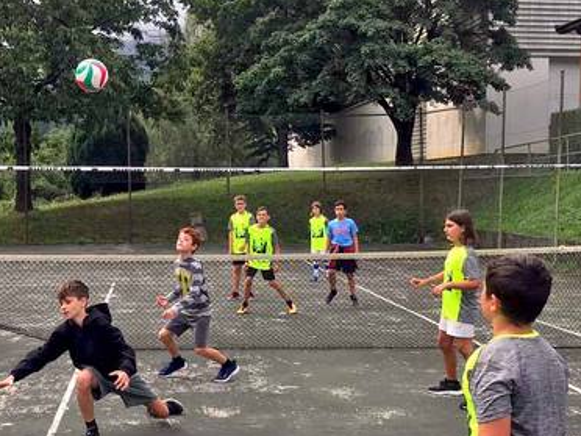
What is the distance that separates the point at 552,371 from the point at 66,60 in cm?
2563

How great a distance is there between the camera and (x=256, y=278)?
18.0 metres

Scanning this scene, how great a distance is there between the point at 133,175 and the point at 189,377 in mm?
24119

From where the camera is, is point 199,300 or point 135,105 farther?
point 135,105

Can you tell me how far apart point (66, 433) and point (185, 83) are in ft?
86.3

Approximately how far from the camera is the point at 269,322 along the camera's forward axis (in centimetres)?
1198

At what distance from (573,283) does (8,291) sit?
11598mm

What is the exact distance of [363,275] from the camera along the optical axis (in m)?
19.0

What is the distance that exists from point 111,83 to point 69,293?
22.4 meters

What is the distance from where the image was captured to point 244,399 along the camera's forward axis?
7.52 meters

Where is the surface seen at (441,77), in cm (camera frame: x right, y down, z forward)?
(487, -455, 2688)

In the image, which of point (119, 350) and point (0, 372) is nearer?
point (119, 350)

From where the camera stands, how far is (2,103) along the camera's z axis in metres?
27.6

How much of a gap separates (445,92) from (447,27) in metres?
2.47

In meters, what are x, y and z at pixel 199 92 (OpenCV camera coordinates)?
(-4.06, -5.50, 35.82)

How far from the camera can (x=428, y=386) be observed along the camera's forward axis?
26.7 ft

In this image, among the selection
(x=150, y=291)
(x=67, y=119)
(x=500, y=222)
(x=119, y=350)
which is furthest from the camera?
(x=67, y=119)

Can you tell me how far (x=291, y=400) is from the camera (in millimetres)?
7481

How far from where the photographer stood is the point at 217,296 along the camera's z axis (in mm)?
14980

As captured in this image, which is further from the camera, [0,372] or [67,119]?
[67,119]

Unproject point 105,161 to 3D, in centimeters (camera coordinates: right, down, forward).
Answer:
(-829, -251, 3586)

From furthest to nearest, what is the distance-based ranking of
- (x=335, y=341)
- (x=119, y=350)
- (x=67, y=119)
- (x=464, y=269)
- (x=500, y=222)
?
(x=67, y=119) > (x=500, y=222) > (x=335, y=341) > (x=464, y=269) > (x=119, y=350)

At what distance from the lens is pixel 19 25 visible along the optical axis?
84.2 feet
